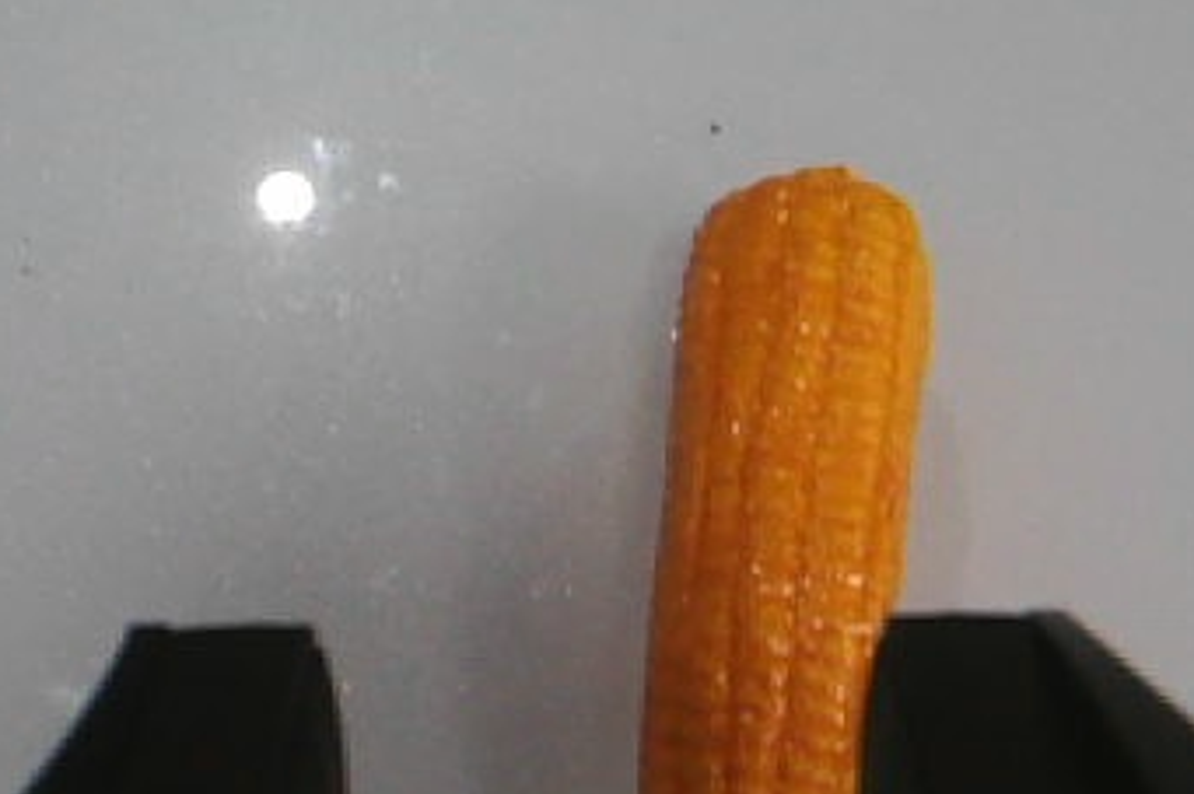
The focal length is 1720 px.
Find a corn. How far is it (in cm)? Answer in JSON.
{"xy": [807, 271], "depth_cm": 29.0}
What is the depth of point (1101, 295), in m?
0.337
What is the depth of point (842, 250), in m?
0.292
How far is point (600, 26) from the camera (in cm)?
37.0
